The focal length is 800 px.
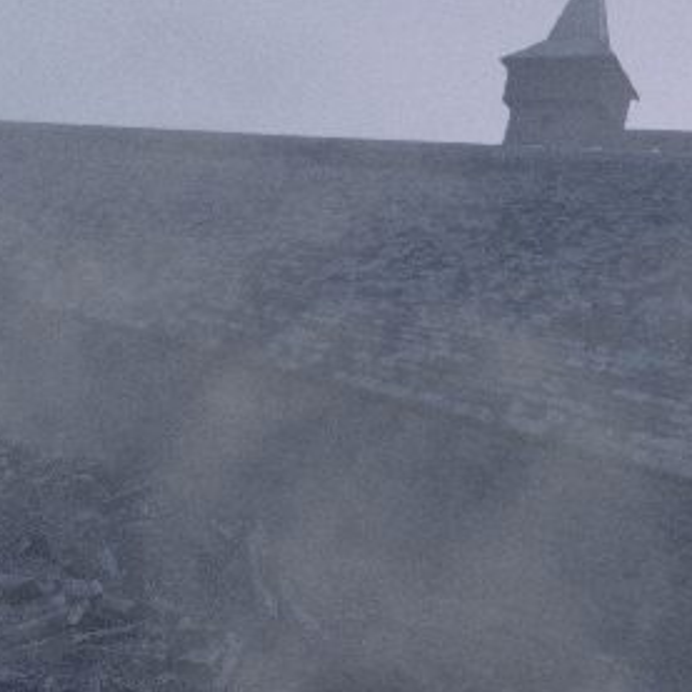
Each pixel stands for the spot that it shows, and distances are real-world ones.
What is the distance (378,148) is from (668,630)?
14.7m

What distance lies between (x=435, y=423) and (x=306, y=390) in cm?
274

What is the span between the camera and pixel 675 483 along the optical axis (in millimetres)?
11453

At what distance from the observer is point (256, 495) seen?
1499 cm

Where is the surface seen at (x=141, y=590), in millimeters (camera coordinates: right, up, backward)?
(-2552, -3014, -9772)

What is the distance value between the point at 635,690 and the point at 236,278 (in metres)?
11.7

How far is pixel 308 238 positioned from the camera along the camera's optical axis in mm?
19033

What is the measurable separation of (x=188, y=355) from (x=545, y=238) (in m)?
7.83

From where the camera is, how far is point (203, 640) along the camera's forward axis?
8361 millimetres

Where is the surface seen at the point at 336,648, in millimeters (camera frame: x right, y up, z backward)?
(-129, -3217, -8567)

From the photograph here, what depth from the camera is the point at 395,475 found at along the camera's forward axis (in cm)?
1393

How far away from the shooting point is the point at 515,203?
1823cm

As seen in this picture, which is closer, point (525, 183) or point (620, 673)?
point (620, 673)

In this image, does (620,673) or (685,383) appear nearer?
(620,673)

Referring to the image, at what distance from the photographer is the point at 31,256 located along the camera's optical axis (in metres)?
21.5

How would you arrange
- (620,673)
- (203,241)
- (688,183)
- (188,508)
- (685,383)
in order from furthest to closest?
(203,241) > (688,183) > (188,508) > (685,383) > (620,673)

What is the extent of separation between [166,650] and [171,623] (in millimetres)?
958

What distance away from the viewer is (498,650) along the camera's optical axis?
30.5 ft

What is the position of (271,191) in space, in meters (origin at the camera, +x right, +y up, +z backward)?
(-2.11, 4.27, -21.82)

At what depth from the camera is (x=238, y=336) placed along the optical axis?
16350mm

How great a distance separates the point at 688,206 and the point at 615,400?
19.6 feet

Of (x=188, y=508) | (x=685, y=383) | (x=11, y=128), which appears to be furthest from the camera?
(x=11, y=128)
